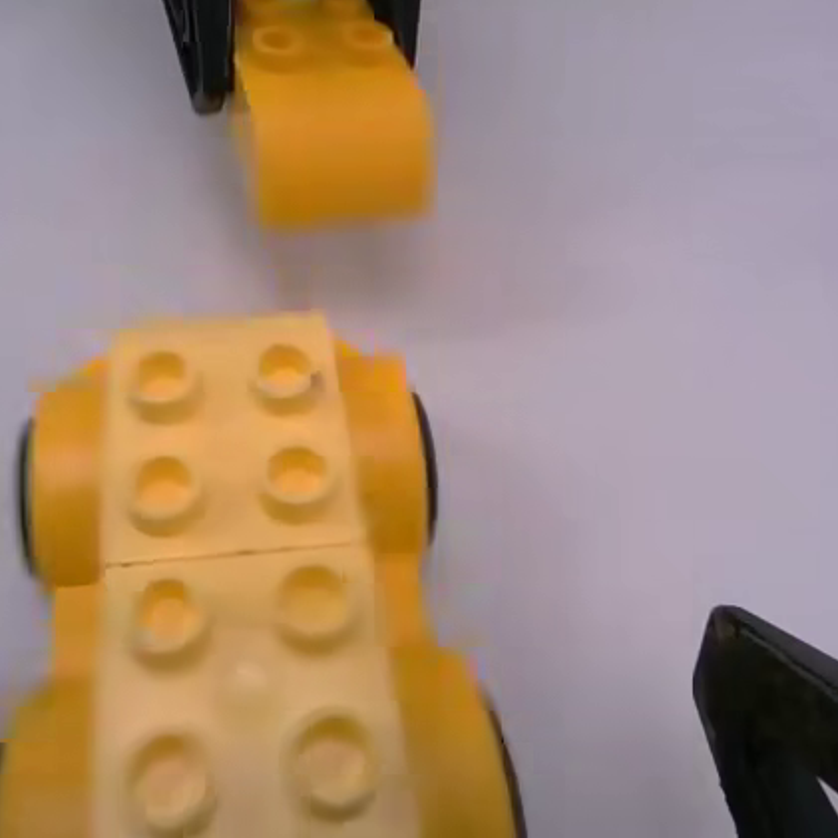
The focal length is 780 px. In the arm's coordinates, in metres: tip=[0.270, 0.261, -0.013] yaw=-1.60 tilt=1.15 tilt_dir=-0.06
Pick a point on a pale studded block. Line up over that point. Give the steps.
Pale studded block: pixel (245, 697)
Going straight down, the gripper lands at: (318, 655)
Error right in the picture ≈ -0.008 m
Error up in the picture ≈ -0.008 m
Picture right, in the arm's axes = (cos(yaw), sin(yaw)) = (cos(-1.60), sin(-1.60)) = (-0.029, -1.000)
Picture up, in the arm's axes = (-sin(yaw), cos(yaw)) = (1.000, -0.029)
Move = error right × picture right + error up × picture up = -0.008 × (-0.029, -1.000) + (-0.008) × (1.000, -0.029) = (-0.008, 0.008) m
Goal = tip + move = (0.270, 0.261) + (-0.008, 0.008) = (0.262, 0.269) m
Length of the move = √((-0.008)² + 0.008²) = 0.011 m
Lined up before moving (within 0.02 m)? 0.011 < 0.02, so yes
